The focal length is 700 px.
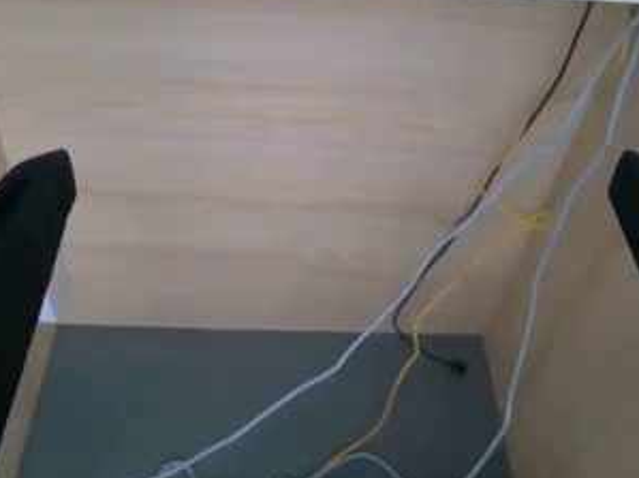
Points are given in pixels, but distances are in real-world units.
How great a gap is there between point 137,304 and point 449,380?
52.6 cm

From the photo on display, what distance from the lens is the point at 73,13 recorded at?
740 mm

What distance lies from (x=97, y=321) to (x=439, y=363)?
0.576m

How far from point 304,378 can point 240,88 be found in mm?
529

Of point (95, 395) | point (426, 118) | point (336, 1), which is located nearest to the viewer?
point (336, 1)

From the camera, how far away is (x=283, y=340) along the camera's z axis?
119.4 centimetres

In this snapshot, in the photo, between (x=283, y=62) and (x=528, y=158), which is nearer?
(x=283, y=62)

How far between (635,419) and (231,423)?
583 mm

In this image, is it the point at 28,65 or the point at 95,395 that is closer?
the point at 28,65

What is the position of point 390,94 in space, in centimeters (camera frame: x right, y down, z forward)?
(8.2, -17.2, 84.2)

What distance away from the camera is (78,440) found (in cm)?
107.3

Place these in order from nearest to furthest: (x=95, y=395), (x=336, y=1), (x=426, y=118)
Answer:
(x=336, y=1) < (x=426, y=118) < (x=95, y=395)

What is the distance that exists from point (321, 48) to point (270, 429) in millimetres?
610

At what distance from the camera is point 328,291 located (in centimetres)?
113.7

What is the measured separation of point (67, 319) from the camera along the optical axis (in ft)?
3.859

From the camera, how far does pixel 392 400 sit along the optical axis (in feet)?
3.785

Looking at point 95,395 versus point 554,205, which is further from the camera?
point 95,395

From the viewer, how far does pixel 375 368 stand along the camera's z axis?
118.1 cm

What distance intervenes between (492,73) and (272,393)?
2.003ft

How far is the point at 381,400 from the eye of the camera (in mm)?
1152

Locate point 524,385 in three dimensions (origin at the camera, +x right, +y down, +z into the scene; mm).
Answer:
(303, 219, 1079)

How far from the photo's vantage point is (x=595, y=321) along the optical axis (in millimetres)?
876

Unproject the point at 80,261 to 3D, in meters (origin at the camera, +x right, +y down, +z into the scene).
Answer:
(-0.366, 0.035, 1.060)
